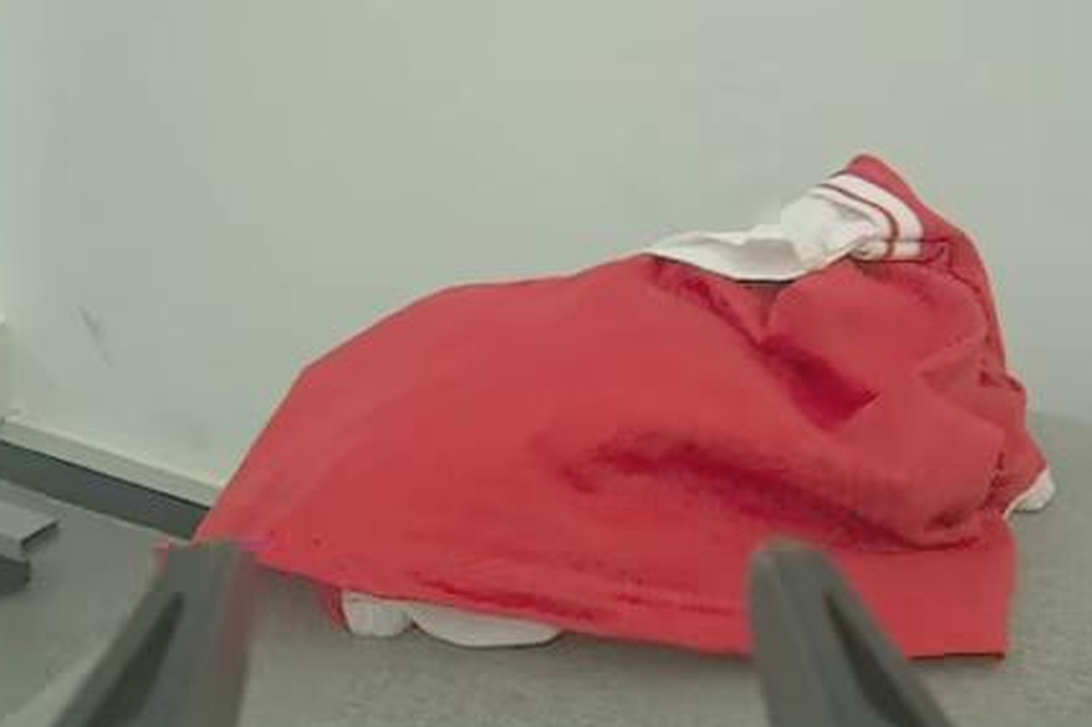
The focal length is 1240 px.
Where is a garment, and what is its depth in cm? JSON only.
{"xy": [539, 460], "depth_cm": 34.8}
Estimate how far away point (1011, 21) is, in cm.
64.6
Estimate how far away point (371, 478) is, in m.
0.364
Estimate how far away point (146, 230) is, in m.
0.957
